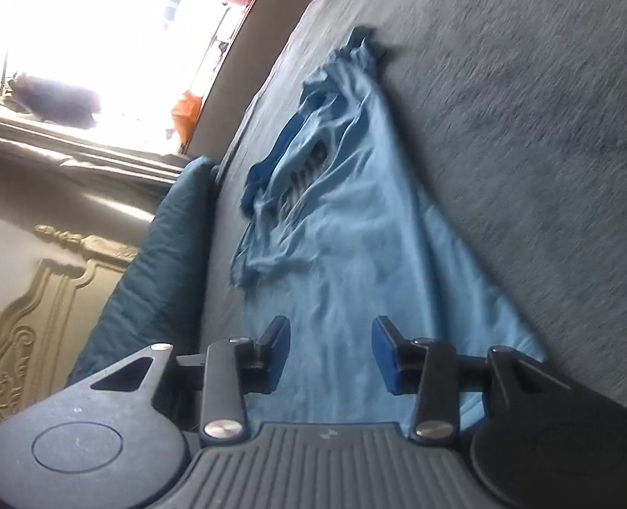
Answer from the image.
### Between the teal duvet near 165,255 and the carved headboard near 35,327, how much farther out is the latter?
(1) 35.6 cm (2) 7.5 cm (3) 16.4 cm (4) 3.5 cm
(1)

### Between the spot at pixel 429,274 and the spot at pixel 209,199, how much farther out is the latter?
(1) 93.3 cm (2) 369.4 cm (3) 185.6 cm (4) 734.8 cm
(1)

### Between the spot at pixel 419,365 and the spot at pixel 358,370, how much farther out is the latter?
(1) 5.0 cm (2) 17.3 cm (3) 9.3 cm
(2)

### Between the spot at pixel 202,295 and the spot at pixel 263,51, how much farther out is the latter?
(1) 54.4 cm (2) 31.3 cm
(1)

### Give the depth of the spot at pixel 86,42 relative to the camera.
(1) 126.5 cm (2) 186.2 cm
(2)

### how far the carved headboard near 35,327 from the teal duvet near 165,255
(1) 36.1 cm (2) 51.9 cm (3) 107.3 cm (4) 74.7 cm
(3)

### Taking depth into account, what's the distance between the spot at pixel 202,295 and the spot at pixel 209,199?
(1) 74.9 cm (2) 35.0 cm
(2)

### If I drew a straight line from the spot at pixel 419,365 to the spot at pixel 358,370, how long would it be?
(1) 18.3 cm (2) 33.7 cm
(1)

